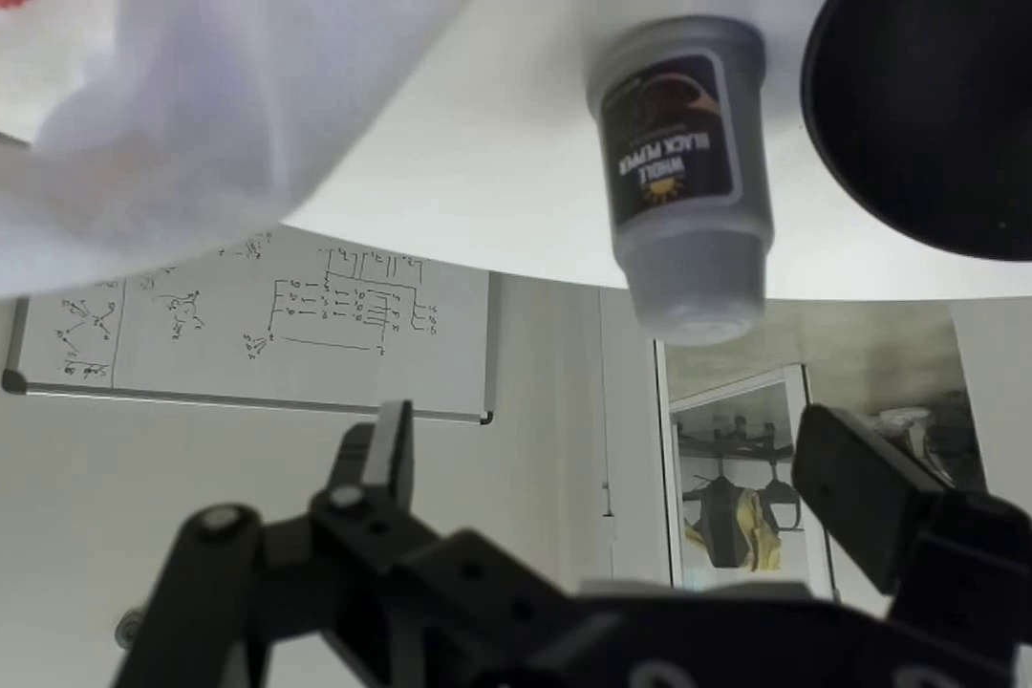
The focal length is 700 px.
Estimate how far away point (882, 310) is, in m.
2.497
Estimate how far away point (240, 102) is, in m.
0.097
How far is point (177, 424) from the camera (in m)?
1.297
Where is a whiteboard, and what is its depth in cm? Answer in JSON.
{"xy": [305, 321], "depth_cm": 140.8}
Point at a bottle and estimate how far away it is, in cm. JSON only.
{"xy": [675, 84], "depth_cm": 16.6}
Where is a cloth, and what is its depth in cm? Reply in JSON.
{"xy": [237, 89], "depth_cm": 9.8}
